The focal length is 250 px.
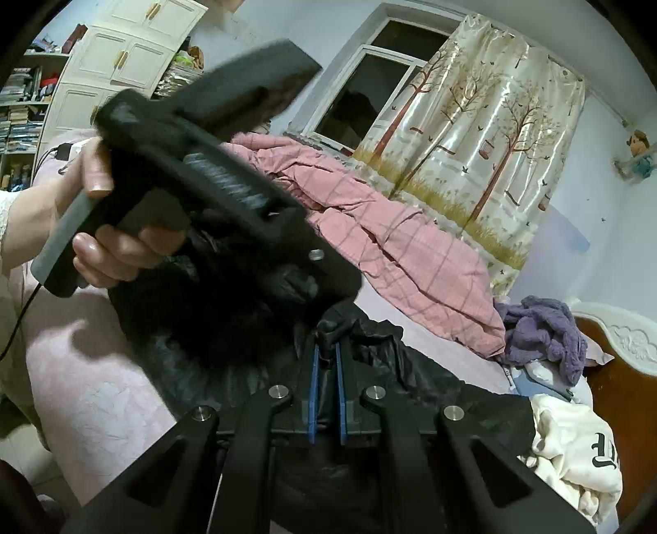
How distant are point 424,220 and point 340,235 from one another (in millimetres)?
281

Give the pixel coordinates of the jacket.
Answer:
(414, 369)

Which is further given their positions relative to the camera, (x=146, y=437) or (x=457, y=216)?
(x=457, y=216)

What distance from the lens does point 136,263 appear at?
10.8 cm

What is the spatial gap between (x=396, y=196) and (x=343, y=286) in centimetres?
134.8

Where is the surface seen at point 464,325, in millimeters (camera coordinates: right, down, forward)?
(395, 140, 645)

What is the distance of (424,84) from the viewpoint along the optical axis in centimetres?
109.9

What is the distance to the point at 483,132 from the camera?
98.2 cm

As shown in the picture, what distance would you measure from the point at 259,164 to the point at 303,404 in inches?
42.10

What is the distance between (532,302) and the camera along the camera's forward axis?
2.405ft

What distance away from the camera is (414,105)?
1138 mm

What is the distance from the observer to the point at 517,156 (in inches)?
39.71

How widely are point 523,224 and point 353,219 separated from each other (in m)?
1.018

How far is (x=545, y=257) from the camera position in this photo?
1.061m

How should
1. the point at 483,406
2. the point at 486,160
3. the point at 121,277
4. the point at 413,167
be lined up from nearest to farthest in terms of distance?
1. the point at 121,277
2. the point at 483,406
3. the point at 486,160
4. the point at 413,167

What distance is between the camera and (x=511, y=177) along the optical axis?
1.043 m

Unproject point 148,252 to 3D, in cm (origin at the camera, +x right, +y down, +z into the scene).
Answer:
(-9.5, -1.3, 11.0)

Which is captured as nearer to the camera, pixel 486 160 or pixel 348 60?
pixel 486 160
